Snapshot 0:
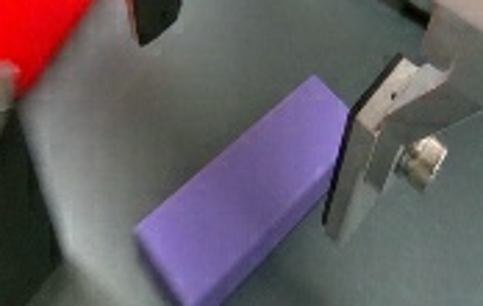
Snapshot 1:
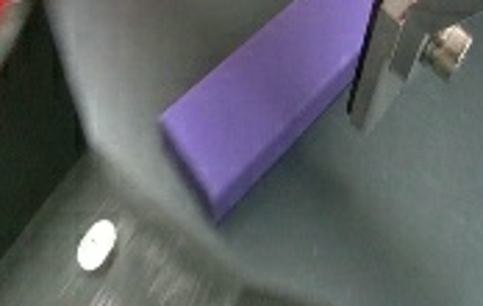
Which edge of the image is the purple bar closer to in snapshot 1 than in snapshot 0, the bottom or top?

Top

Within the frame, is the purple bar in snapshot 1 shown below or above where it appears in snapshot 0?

Above

